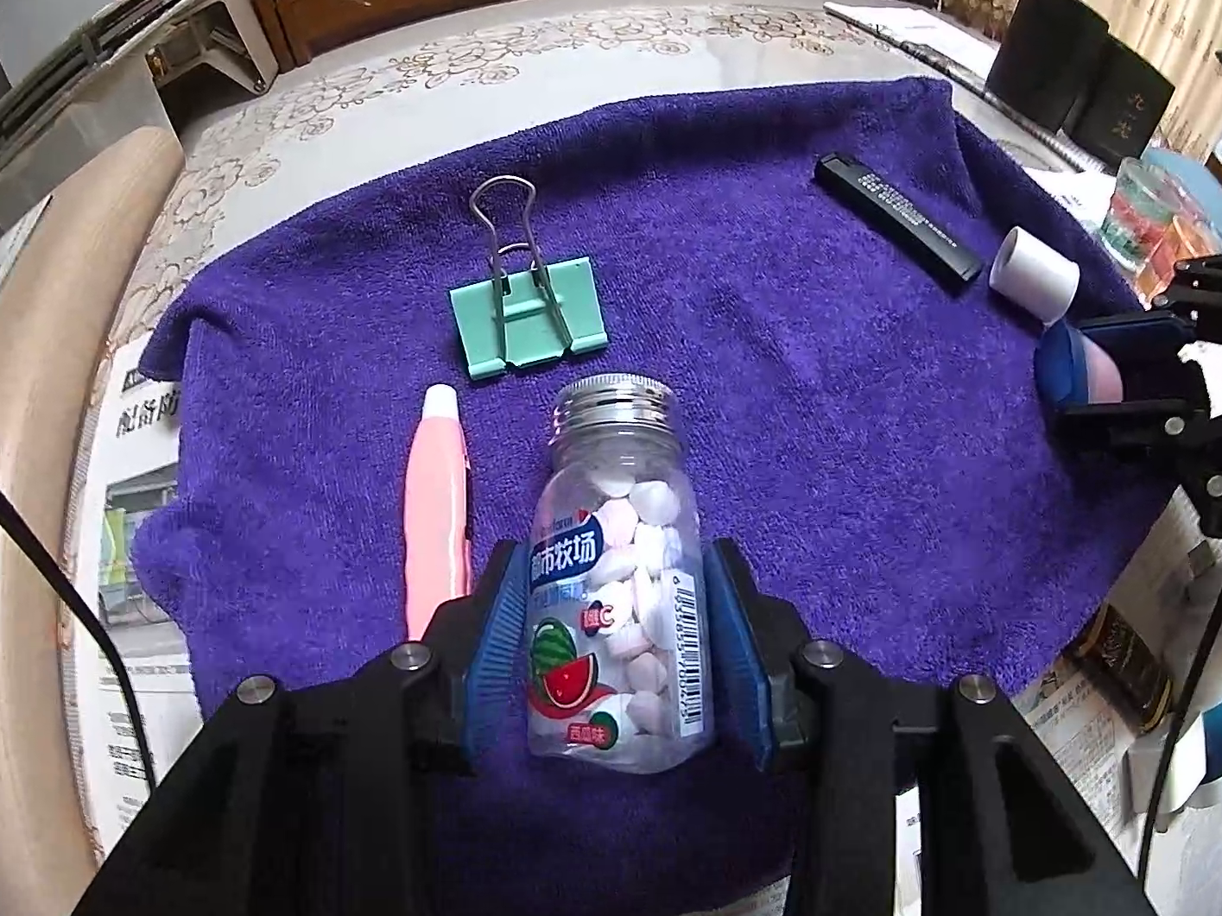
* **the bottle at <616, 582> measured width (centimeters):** 3
